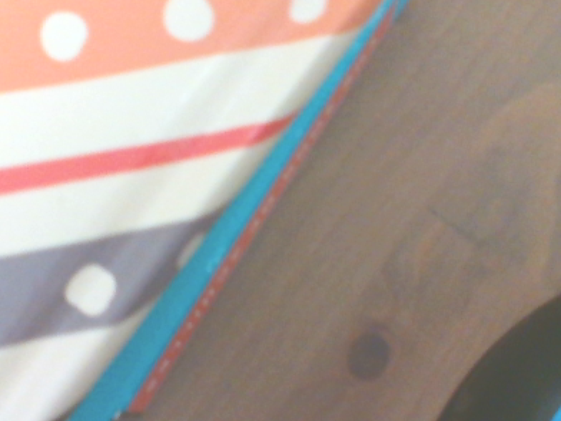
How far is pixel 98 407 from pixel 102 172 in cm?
5.1

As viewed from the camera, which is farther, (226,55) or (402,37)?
(402,37)

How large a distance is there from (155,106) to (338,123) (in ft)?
0.276

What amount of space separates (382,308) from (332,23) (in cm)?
8.4

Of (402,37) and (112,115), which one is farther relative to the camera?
(402,37)

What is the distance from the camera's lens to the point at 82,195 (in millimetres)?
91

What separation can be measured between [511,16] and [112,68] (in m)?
0.112

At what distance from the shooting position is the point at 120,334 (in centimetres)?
9.5

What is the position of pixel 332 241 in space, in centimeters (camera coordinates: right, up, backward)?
(1.0, -0.6, -17.1)

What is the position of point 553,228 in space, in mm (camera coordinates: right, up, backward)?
(54, -4, -178)

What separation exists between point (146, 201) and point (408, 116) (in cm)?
9.3

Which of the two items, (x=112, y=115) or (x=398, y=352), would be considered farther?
(x=398, y=352)

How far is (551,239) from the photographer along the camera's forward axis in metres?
0.178

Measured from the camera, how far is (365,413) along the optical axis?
0.169 metres

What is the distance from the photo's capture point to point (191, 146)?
0.094 meters

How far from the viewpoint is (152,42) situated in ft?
0.305

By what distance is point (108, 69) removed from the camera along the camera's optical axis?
0.092 meters

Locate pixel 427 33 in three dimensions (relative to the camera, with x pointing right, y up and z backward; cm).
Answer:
(2.9, 3.5, -17.8)

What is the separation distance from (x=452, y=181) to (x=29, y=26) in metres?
0.105

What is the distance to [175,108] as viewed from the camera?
9.4cm

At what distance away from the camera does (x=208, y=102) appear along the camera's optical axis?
0.095m
